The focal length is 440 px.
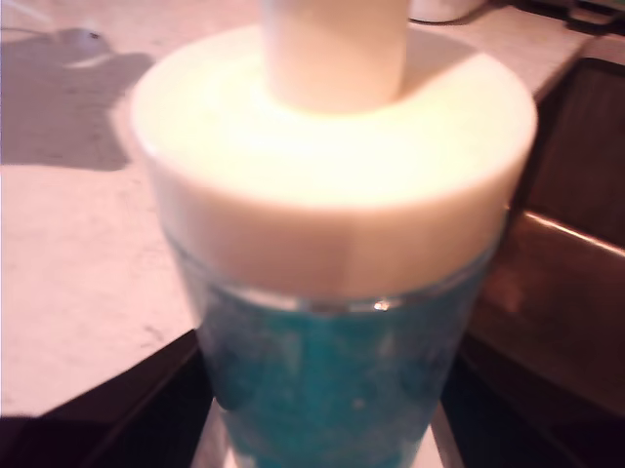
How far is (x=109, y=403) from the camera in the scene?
3.25 inches

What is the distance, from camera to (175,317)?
0.173 m

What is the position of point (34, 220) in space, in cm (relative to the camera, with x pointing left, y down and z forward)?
(13.4, -0.6, 21.2)

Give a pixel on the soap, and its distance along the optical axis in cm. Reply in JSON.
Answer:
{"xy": [331, 391], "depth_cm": 7.3}

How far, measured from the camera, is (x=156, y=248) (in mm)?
200

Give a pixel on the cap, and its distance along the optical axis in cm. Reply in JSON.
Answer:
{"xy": [331, 167], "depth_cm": 5.3}

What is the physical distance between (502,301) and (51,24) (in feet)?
1.661

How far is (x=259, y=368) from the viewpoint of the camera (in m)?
0.073

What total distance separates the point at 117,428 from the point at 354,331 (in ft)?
0.147

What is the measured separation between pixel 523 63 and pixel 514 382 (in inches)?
13.13

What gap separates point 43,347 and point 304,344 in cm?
14.0

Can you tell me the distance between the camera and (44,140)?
10.36 inches

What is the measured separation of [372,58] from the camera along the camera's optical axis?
0.055 metres

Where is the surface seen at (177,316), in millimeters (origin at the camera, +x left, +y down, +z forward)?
(55, 32, 173)

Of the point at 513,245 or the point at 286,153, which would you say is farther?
the point at 513,245

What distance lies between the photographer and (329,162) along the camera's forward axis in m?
0.053

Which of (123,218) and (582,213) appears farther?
(582,213)

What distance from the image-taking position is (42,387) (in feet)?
0.496
